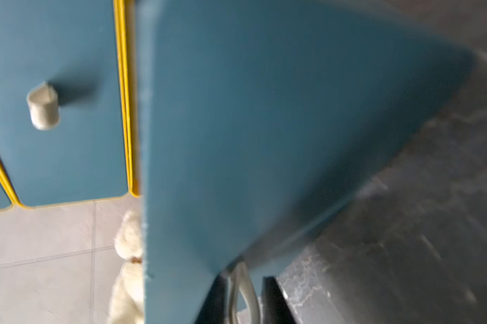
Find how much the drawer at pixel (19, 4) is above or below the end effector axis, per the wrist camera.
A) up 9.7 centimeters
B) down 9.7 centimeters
A
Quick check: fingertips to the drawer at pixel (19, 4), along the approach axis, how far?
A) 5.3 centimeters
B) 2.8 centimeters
A
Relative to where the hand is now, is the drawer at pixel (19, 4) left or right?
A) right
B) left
B
